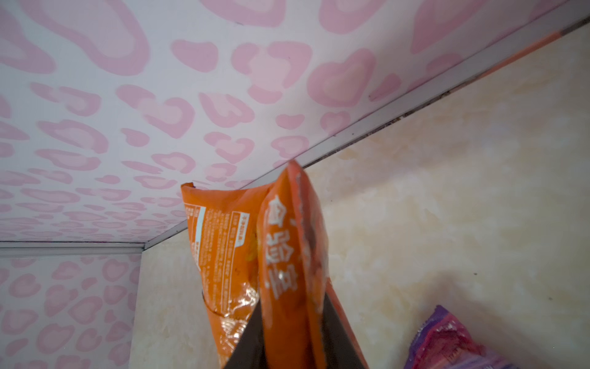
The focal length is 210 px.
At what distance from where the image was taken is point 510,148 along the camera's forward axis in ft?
0.546

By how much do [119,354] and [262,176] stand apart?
2.586 ft

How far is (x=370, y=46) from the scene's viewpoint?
193mm

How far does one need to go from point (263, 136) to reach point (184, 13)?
15.5cm

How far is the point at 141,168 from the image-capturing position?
1.085 feet

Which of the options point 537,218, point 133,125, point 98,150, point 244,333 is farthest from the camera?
point 98,150

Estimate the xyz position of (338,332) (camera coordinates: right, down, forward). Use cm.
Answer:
(1.5, 4.6, 6.9)

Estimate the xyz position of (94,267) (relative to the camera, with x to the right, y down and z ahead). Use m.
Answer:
(-0.666, 0.257, 0.689)

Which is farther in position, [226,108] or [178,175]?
[178,175]

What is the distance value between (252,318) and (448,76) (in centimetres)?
27.5

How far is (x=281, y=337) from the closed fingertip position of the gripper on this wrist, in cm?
3.1

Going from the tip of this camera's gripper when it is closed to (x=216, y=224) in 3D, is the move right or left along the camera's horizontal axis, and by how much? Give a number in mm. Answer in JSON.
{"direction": "left", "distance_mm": 40}

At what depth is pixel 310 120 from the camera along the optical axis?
27.4 cm

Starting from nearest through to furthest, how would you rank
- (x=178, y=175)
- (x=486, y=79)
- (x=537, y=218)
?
(x=537, y=218), (x=486, y=79), (x=178, y=175)

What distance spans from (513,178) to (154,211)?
0.619m

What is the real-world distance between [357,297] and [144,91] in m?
0.299

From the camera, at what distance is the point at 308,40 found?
181mm

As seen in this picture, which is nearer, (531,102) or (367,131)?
(531,102)

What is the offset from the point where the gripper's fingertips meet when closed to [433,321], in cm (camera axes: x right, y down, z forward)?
(11.1, 4.9, 6.7)

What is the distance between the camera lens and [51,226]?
50.5 cm

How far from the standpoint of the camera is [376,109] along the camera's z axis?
0.879ft

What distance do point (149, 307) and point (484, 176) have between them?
0.790m

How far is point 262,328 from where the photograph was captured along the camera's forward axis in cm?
7.0

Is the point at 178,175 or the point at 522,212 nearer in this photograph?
the point at 522,212

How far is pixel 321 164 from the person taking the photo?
0.289 meters

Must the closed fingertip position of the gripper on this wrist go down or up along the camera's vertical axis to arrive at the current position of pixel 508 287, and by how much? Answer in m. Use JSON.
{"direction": "down", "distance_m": 0.021}

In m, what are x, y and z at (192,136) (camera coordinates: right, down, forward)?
(-0.135, -0.062, 0.277)
